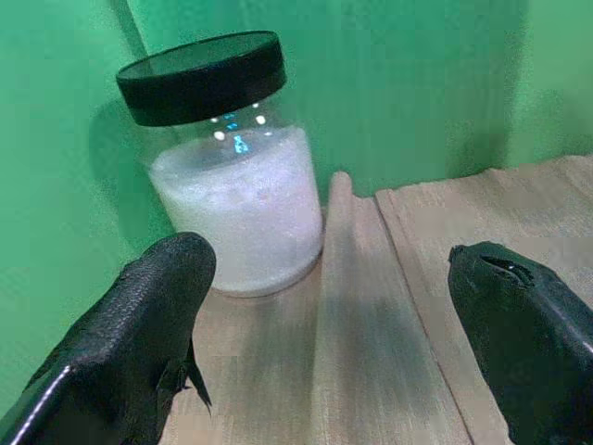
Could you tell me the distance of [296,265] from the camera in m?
0.281

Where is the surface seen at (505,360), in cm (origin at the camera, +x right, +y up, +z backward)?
(4.2, -2.8, -7.7)

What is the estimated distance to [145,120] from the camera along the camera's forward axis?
0.202m

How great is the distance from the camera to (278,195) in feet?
0.825

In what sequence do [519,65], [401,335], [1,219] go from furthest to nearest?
[519,65]
[401,335]
[1,219]

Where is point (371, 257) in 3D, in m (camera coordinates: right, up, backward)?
(0.056, -0.028, -0.298)

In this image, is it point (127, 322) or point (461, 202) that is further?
point (461, 202)

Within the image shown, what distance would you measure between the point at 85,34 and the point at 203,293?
0.234 meters

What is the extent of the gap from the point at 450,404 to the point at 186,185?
192 millimetres

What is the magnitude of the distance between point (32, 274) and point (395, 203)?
0.272 m

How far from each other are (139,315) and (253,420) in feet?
0.557

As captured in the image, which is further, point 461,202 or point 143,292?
point 461,202

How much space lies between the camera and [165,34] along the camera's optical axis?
0.279 meters

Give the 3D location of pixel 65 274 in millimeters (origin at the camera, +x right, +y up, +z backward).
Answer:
(-130, -29, -208)

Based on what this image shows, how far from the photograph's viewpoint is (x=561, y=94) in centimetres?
32.1

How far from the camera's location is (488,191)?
0.339m

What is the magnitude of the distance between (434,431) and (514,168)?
0.267 metres

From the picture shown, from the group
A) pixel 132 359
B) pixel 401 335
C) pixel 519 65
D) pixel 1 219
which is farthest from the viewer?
pixel 519 65

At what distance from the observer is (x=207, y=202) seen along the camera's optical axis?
233 mm

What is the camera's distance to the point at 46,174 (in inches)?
8.04

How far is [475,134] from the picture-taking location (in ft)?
1.100

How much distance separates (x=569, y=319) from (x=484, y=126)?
0.309 meters
